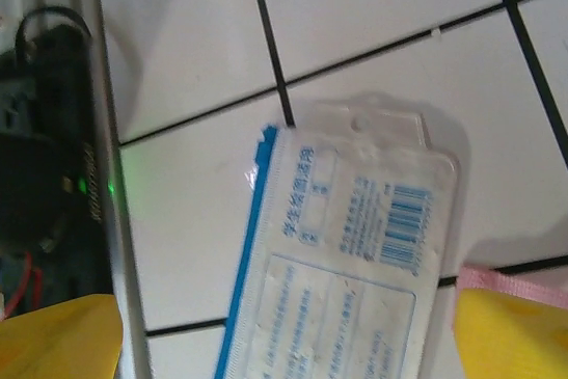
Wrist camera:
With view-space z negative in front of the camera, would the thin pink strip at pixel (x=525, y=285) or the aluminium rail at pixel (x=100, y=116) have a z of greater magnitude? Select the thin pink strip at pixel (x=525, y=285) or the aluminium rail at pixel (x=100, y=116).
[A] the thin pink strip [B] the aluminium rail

B

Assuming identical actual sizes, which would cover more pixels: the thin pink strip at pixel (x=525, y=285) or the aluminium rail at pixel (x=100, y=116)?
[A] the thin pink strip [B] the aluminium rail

A

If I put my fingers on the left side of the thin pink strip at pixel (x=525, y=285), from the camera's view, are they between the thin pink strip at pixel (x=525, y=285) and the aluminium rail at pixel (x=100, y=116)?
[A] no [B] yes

B

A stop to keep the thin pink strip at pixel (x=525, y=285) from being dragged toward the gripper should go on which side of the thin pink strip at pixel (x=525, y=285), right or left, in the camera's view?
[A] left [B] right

A

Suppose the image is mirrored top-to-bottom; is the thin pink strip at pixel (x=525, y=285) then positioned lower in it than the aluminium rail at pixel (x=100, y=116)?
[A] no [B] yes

A

